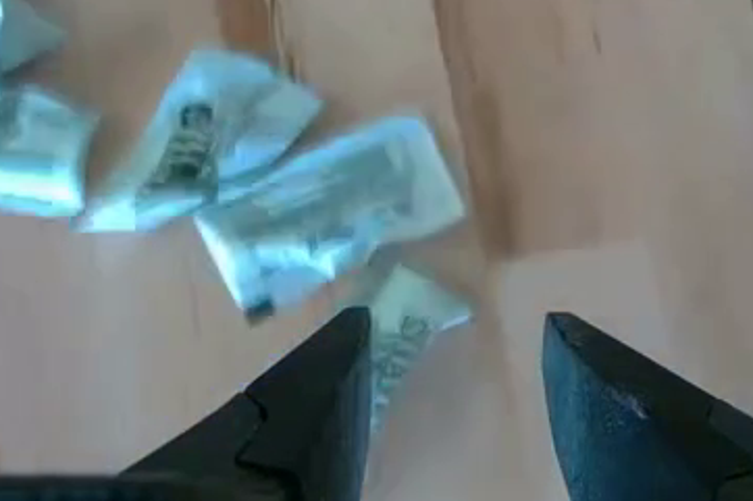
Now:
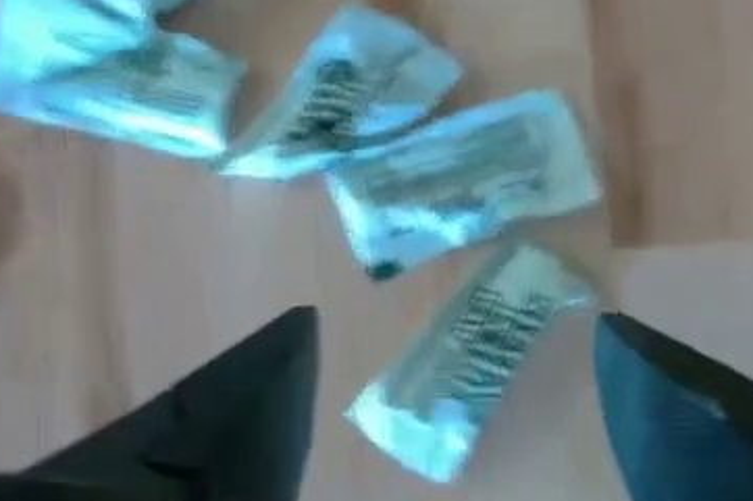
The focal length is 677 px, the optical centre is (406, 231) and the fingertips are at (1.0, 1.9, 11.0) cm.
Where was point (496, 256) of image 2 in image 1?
[370, 284]
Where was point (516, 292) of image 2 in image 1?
[393, 318]
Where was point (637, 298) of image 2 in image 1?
[514, 310]
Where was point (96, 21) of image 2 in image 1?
out of view
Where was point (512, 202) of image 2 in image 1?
[381, 228]
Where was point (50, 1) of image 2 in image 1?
out of view
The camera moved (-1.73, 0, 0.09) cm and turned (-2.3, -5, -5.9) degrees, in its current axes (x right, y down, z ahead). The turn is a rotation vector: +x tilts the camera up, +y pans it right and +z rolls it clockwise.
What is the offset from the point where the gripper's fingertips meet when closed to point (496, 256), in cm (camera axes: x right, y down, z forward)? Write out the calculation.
Match in image 1: (370, 284)
Lens distortion: small
With the camera's turn undone = (370, 284) rotated by (2.3, 5, 5.9) degrees = (425, 256)
Parallax in x = 425 - 496 = -71 px
Pixels from centre = 425 - 406 = 19 px
Depth = (focal length · move right - pixels from centre · move ahead) / parallax = (677 · (-1.73) - 19 · 0.09) / (-71) = (-1171.21 - 1.71) / (-71) = -1172.92 / (-71) = 16.5 cm
Right of the camera = (x - centre x) · depth / focal length = (496 - 406) · 16.5 / 677 = 2.2 cm
Down from the camera = (y - centre y) · depth / focal length = (256 - 231) · 16.5 / 677 = 0.6 cm
Offset = (right, down, depth) - fingertips = (2.2, 0.6, 16.5) - (1.0, 1.9, 11.0) = (1.2, -1.3, 5.5) cm
If I closed now, would that point be between the fingertips? no
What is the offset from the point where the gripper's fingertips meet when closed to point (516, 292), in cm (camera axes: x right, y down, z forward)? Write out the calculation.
Match in image 1: (393, 318)
Lens distortion: small
With the camera's turn undone = (393, 318) rotated by (2.3, 5, 5.9) degrees = (445, 292)
Parallax in x = 445 - 516 = -71 px
Pixels from centre = 445 - 406 = 39 px
Depth = (focal length · move right - pixels from centre · move ahead) / parallax = (677 · (-1.73) - 39 · 0.09) / (-71) = (-1171.21 - 3.51) / (-71) = -1174.72 / (-71) = 16.5 cm
Right of the camera = (x - centre x) · depth / focal length = (516 - 406) · 16.5 / 677 = 2.7 cm
Down from the camera = (y - centre y) · depth / focal length = (292 - 231) · 16.5 / 677 = 1.5 cm
Offset = (right, down, depth) - fingertips = (2.7, 1.5, 16.5) - (1.0, 1.9, 11.0) = (1.7, -0.4, 5.5) cm
If I closed now, would that point be between the fingertips? no
